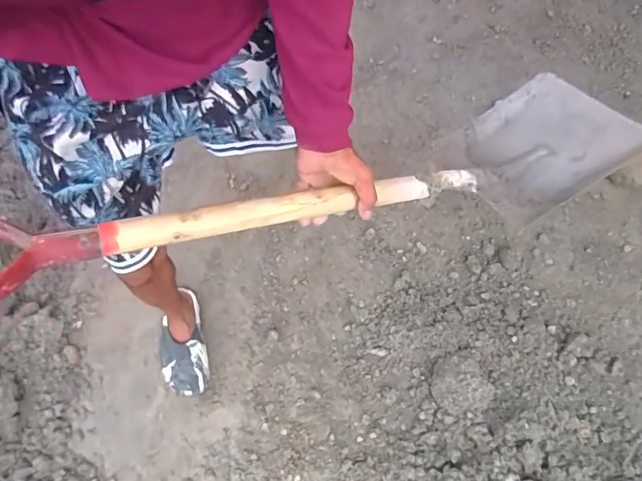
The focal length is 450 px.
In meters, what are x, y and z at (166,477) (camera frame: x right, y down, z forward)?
(-0.369, 0.565, 1.036)

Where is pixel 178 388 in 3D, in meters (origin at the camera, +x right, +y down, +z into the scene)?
(-0.350, 0.361, 1.063)

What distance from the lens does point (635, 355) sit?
1246mm

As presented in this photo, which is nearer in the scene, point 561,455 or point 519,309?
point 561,455

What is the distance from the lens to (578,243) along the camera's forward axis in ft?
4.42

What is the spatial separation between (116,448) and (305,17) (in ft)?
3.46

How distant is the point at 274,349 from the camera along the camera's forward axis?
1.16 metres

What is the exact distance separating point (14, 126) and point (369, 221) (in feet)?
3.09

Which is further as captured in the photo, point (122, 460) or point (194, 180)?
point (194, 180)

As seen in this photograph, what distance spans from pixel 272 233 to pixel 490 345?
637mm

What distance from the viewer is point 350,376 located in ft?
3.82

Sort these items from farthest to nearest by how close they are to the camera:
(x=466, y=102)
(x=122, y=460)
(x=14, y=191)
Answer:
(x=466, y=102), (x=14, y=191), (x=122, y=460)

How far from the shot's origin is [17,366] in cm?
99.3

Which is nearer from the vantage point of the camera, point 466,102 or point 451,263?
point 451,263

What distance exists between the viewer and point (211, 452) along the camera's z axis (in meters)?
1.06

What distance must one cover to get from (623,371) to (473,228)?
52.3 cm

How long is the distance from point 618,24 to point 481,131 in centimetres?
118.6

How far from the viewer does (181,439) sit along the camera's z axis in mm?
1064

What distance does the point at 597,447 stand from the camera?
1.12 m

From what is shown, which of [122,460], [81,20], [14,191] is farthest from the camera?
[14,191]

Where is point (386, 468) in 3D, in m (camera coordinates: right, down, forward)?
(0.153, 0.540, 1.068)

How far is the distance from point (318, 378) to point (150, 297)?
19.88 inches

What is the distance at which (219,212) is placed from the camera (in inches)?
19.74
